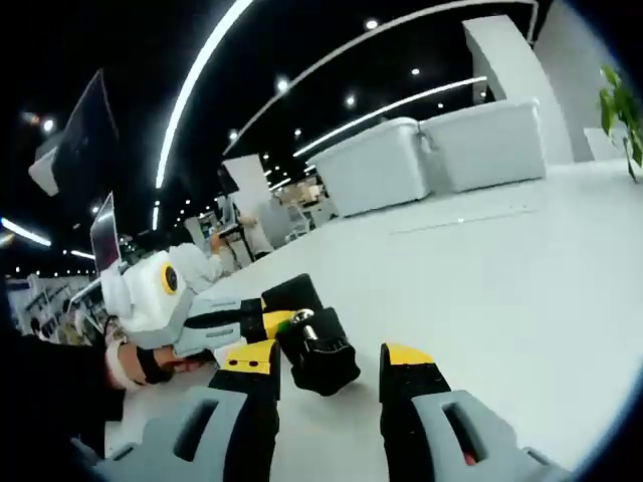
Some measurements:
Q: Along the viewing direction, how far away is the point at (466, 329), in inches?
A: I'd say 4.6 in.
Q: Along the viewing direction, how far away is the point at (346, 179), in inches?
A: I'd say 29.7 in.
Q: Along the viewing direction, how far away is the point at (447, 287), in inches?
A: I'd say 6.9 in.
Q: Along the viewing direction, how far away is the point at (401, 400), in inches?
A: I'd say 2.1 in.
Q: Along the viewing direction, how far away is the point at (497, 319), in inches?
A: I'd say 4.2 in.
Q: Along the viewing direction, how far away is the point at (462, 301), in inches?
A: I'd say 5.7 in.
